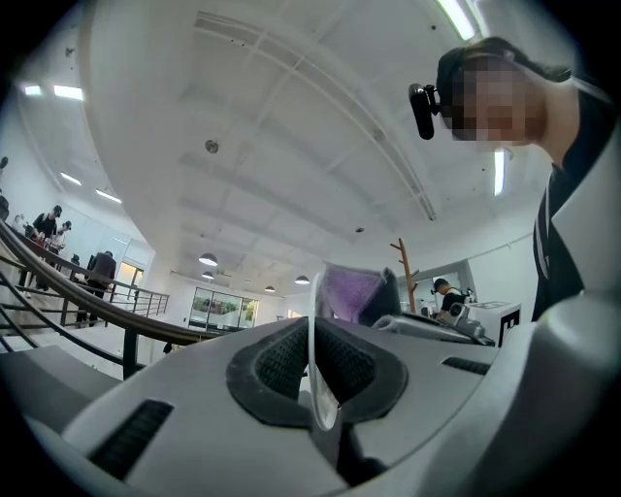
[INFO] point (304, 254) distance from lens (meters): 5.62
[INFO] point (294, 209) distance from lens (meters): 3.69
[INFO] point (344, 294) distance from lens (meters): 0.16
[INFO] point (353, 156) distance from lens (meters): 2.31
